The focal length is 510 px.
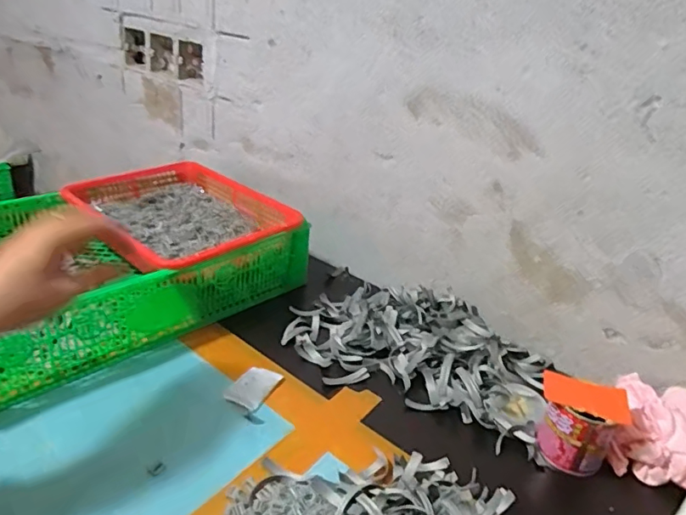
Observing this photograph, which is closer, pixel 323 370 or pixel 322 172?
pixel 323 370

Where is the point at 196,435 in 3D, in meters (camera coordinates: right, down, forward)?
(-0.142, 0.172, 0.497)

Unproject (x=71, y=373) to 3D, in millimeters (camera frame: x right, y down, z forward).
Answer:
(-288, 123, 546)

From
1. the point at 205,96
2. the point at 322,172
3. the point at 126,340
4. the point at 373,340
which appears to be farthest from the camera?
the point at 205,96

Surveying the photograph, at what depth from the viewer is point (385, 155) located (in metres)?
0.737

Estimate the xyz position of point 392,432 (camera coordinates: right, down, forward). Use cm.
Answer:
(5.2, 18.2, 53.7)

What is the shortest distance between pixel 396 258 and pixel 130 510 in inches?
18.87

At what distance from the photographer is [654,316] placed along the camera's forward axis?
1.905ft

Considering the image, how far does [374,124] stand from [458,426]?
419mm

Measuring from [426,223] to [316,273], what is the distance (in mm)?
208

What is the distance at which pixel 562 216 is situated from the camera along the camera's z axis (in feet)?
1.990

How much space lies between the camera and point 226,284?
67.1 cm

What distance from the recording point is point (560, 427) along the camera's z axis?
1.641 ft

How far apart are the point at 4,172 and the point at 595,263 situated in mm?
1439

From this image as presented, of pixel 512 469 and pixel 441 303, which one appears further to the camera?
pixel 441 303

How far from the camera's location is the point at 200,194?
0.829 meters

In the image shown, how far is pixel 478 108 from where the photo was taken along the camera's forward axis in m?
0.632

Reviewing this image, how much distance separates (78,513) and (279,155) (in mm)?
599

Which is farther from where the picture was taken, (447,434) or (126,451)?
(447,434)

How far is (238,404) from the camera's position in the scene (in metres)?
0.536

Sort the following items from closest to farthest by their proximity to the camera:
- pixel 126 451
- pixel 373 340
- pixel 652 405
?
pixel 126 451 < pixel 652 405 < pixel 373 340

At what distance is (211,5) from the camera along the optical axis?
85.4cm

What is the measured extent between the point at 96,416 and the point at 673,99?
650mm
